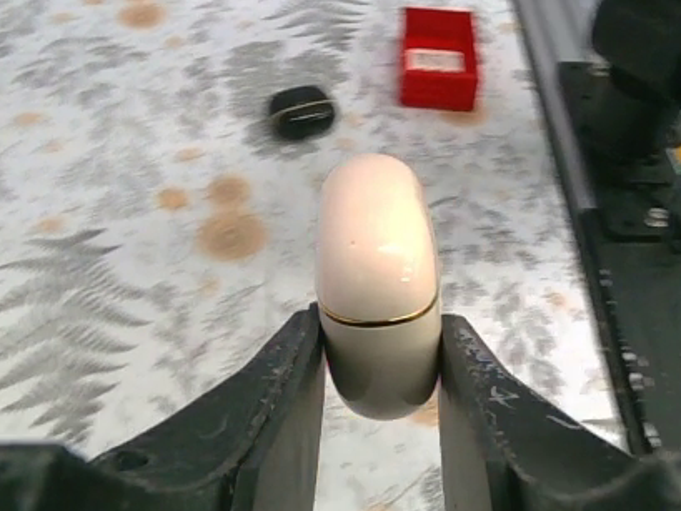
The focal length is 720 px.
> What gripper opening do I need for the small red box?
65 mm.
